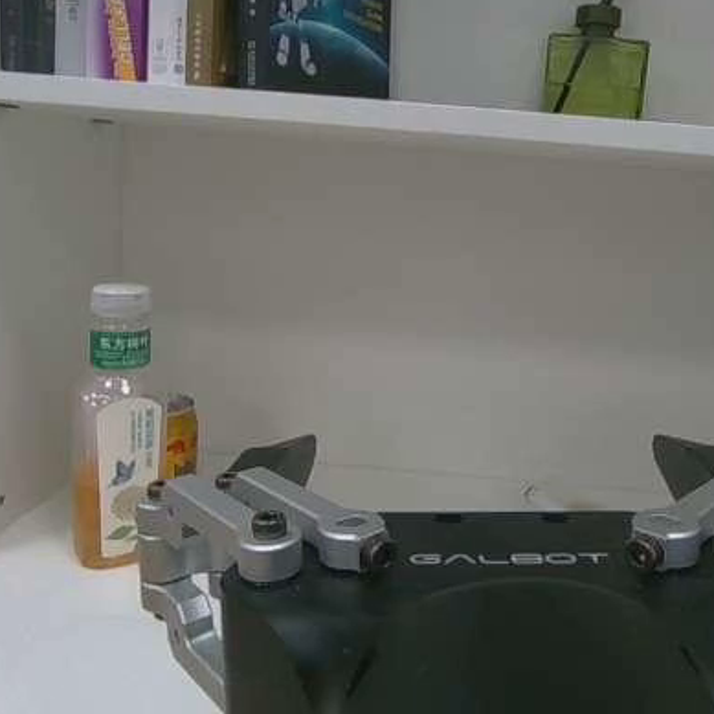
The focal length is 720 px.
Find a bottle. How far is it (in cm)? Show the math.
Pixel: (118, 437)
Endpoints: (117, 285), (117, 564)
Size in pixels = 564 - 285 = 279 px
True size ≈ 20.2 cm
Depth = focal length × true size / size in pixels = 720 × 20.2 / 279 = 52.1 cm
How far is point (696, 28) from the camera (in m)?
0.669
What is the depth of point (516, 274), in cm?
70.5
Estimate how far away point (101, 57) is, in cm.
52.0
